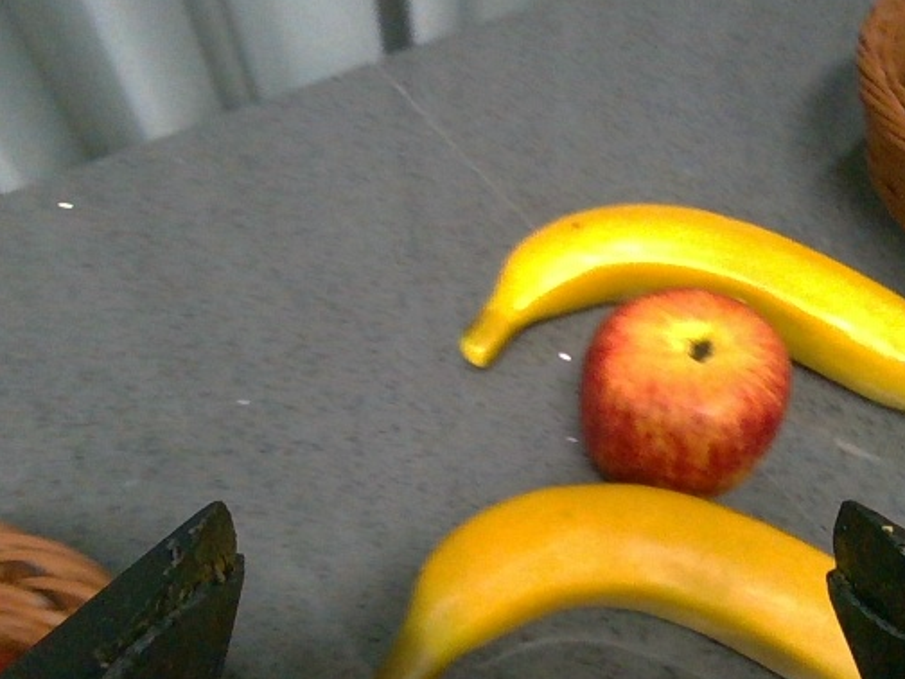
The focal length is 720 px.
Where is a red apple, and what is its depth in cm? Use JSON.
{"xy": [685, 383], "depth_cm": 22.0}
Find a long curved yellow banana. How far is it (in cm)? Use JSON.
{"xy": [844, 326], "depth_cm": 26.5}
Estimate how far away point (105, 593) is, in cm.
7.7
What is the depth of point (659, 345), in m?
0.230
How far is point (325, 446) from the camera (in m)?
0.281
